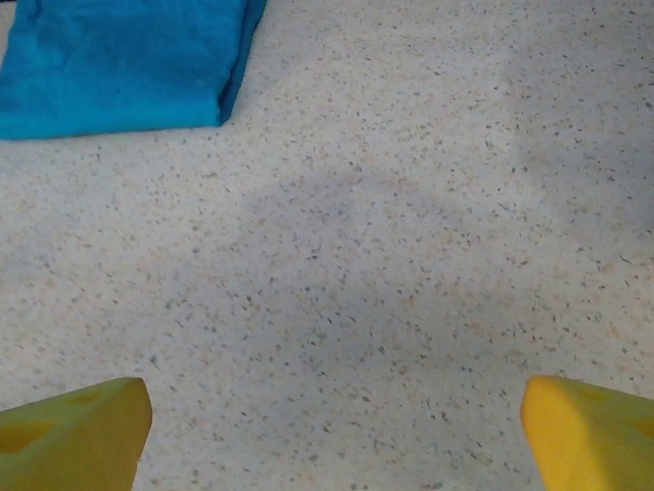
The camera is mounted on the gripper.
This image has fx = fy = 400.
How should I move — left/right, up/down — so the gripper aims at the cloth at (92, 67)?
Move 18.3 cm to the left and 6.4 cm up.

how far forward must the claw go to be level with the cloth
It's 26.4 cm.

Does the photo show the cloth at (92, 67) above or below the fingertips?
In the photo, the cloth at (92, 67) is above the fingertips.

